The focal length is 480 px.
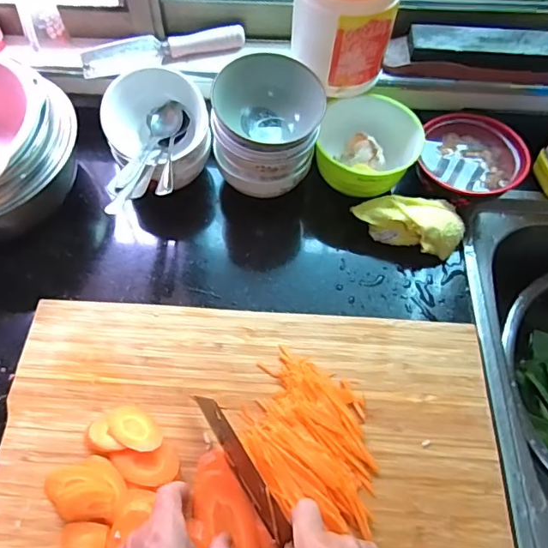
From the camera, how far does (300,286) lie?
0.523 meters

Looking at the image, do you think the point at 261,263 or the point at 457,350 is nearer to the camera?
the point at 457,350

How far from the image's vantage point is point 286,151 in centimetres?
48.5

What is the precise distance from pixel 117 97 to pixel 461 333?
1.459ft

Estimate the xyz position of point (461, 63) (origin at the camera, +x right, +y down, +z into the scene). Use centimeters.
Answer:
(21.5, -24.1, 55.0)

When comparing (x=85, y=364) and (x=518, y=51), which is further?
(x=518, y=51)

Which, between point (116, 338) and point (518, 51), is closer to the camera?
point (116, 338)

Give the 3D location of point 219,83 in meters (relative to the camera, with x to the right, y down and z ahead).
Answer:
(-0.055, -0.192, 0.472)

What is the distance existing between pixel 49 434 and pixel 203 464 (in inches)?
5.58

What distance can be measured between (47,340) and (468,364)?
1.345 ft

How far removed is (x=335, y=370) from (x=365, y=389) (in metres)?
0.032

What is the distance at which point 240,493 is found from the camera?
403mm

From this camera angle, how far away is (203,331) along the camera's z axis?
1.567ft

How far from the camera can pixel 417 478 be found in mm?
421

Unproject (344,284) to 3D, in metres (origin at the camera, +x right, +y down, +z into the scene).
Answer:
(0.076, 0.011, 0.530)

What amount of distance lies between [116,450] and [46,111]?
1.122 feet

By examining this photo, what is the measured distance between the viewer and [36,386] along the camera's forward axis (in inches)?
17.48

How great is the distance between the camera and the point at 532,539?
16.99 inches

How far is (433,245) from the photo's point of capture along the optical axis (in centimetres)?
52.9

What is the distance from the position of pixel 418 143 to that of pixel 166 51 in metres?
0.316

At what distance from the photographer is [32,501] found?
39.9 centimetres

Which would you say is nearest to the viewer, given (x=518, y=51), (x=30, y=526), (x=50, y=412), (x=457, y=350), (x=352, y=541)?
(x=352, y=541)

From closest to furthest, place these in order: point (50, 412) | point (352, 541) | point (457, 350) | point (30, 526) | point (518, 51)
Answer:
point (352, 541) < point (30, 526) < point (50, 412) < point (457, 350) < point (518, 51)
